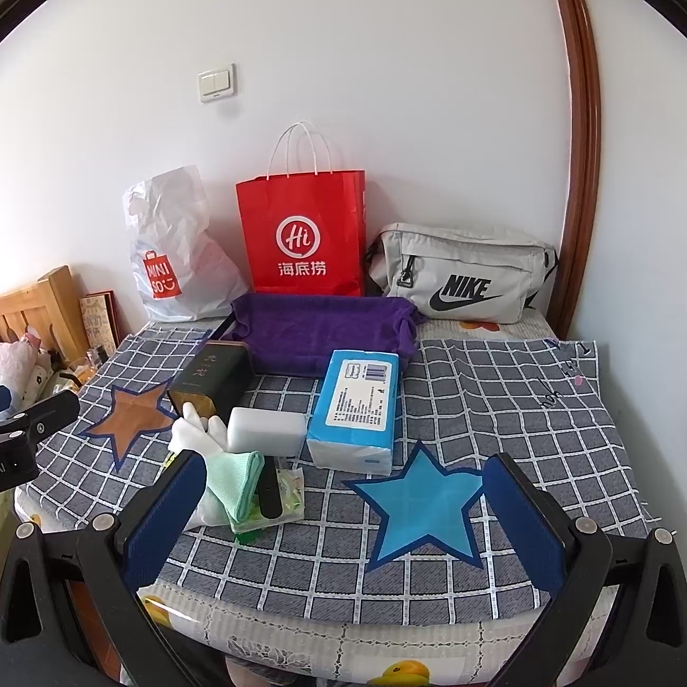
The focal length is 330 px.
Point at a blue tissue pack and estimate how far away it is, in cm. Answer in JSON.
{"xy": [351, 425], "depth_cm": 33.8}
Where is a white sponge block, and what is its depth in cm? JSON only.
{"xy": [272, 433], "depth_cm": 32.6}
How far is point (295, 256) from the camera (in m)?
0.603
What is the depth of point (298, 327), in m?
0.600
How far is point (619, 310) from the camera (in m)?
0.470
